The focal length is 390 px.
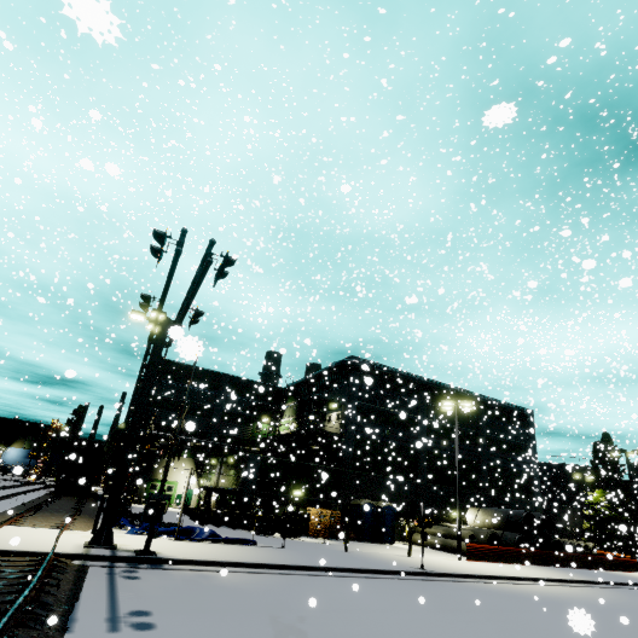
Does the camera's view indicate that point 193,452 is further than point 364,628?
Yes

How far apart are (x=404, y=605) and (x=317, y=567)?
4.33 metres

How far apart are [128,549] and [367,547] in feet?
55.2

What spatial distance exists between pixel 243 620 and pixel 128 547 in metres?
7.48

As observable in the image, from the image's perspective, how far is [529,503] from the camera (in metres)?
39.6

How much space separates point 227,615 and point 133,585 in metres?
3.17

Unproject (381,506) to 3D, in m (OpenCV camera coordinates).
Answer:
(4.85, 14.92, 29.18)

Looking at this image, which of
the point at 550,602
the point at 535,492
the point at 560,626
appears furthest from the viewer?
the point at 535,492

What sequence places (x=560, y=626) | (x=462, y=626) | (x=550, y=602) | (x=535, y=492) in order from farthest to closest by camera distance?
(x=535, y=492) → (x=550, y=602) → (x=560, y=626) → (x=462, y=626)

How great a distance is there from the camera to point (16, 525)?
1529cm

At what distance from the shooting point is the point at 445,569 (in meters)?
18.0

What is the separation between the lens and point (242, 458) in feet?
96.9

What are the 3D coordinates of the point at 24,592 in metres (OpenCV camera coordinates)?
(-5.66, 5.32, 6.99)

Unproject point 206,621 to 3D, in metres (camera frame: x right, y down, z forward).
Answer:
(-2.40, 6.48, 7.71)

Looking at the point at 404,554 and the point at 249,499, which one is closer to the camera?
the point at 404,554

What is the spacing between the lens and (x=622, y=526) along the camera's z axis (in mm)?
7459

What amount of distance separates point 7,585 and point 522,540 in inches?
1336

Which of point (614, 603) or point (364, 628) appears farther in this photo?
point (614, 603)

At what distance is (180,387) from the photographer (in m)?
42.8

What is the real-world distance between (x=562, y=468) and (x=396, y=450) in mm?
40725

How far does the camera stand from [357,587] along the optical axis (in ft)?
16.5

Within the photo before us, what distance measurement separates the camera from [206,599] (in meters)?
9.22

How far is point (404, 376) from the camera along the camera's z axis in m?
35.2
